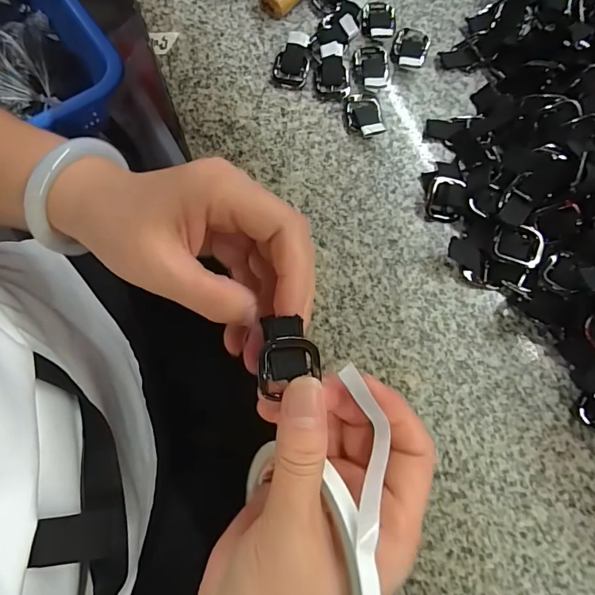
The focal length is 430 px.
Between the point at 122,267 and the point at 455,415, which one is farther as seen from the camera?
the point at 455,415

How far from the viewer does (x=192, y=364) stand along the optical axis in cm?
39.5

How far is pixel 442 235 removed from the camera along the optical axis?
0.299 meters

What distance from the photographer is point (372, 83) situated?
308 mm

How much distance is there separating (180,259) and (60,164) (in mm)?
97

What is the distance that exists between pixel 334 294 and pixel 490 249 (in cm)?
10.1

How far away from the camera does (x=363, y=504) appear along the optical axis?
0.584 feet

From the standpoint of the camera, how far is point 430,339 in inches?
11.19

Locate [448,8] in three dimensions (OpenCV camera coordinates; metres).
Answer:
(0.118, -0.228, 0.334)

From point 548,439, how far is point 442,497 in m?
0.073

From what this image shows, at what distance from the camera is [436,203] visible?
0.299 meters

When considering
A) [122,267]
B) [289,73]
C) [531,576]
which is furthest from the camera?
[289,73]

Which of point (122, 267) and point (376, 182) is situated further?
point (376, 182)

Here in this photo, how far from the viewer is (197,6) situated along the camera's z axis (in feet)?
1.043

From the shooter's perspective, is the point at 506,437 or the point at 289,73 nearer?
the point at 506,437

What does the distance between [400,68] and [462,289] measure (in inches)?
6.65

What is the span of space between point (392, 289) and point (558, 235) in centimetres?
10.6

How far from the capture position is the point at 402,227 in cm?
29.7

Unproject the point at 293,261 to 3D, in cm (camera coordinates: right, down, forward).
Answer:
(-0.2, -1.5, 17.7)

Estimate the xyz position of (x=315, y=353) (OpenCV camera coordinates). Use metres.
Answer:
(0.007, 0.022, 0.181)

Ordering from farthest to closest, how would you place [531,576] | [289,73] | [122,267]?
[289,73]
[531,576]
[122,267]

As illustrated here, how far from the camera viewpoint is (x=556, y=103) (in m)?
0.284

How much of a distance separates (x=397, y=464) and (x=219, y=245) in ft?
0.419
